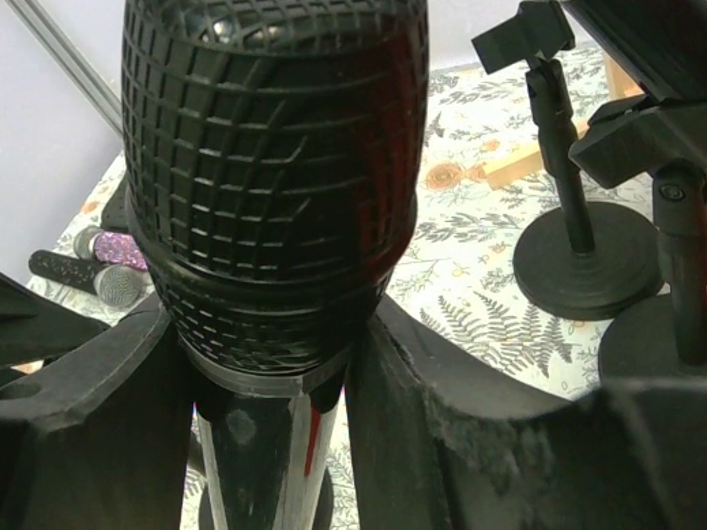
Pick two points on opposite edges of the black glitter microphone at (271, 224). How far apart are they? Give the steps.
Actual size ≈ 4.1 cm
Endpoints: (130, 224), (413, 224)
Apparent size = 413 - 130 = 283 px
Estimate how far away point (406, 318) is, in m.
0.108
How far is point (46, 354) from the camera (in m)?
0.294
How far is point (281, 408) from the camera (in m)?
0.106
